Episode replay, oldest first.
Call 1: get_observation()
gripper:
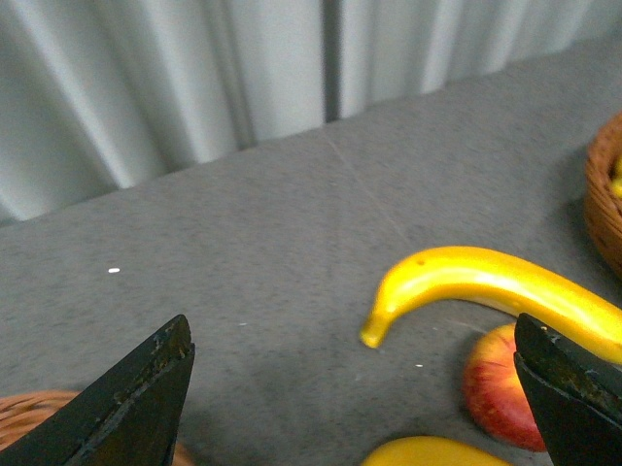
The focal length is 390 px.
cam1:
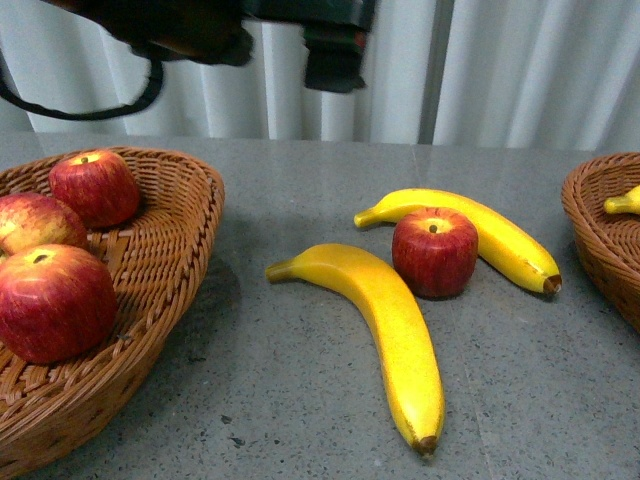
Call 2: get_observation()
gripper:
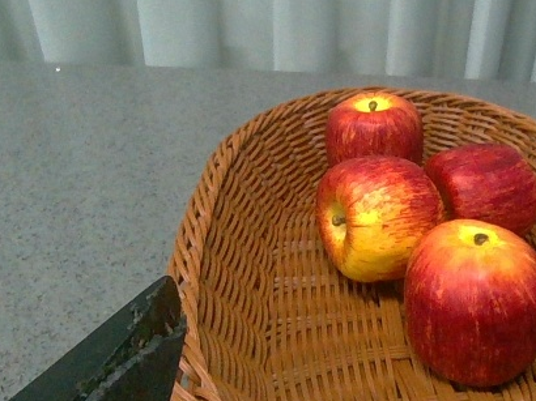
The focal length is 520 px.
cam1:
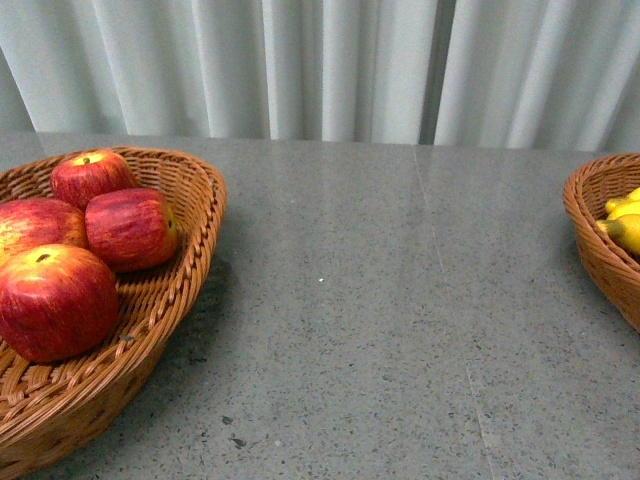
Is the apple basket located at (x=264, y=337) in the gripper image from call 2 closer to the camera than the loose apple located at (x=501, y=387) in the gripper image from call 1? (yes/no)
No.
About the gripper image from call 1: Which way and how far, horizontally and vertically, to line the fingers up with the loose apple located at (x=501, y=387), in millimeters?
Right: 97 mm and down: 108 mm.
